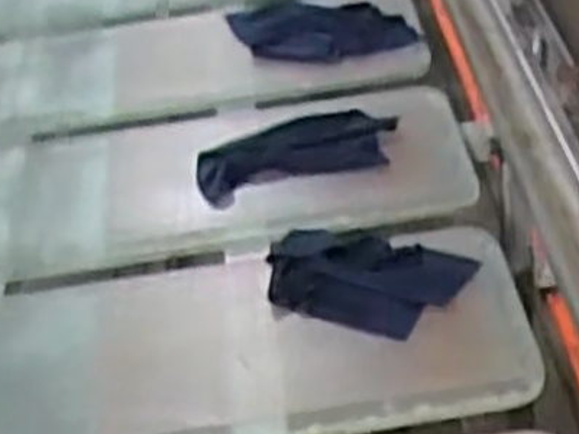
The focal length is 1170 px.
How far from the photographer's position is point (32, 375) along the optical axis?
2.862ft

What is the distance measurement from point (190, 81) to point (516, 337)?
18.46 inches

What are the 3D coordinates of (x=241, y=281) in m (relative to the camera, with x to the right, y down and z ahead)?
(-0.039, 0.051, 0.937)

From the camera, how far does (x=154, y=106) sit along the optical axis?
1.159 meters

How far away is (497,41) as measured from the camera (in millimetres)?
1156

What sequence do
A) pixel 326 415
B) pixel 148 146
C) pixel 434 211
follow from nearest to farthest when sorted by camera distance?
pixel 326 415 → pixel 434 211 → pixel 148 146

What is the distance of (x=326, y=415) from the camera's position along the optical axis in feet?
2.674

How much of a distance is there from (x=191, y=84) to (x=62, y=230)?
23.6 cm

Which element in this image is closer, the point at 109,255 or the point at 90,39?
the point at 109,255

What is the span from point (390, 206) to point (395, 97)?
0.155 metres

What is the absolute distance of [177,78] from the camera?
3.840 feet

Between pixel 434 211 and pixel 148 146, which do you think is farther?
pixel 148 146

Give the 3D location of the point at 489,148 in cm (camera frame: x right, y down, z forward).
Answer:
(19.4, -6.7, 112.4)

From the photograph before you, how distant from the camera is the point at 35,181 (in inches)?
40.82

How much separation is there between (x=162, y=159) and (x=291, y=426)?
0.341m

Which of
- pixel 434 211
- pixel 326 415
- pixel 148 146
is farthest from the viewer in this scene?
pixel 148 146

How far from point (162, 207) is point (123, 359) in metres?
0.171

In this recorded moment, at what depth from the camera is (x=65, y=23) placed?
129.4 cm

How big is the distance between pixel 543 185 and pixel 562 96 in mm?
90

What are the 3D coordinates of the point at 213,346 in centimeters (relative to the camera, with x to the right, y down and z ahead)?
(-5.7, 9.7, 88.3)

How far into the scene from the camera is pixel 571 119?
1002 millimetres

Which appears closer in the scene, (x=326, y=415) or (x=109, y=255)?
(x=326, y=415)

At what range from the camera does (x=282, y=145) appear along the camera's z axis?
3.430ft
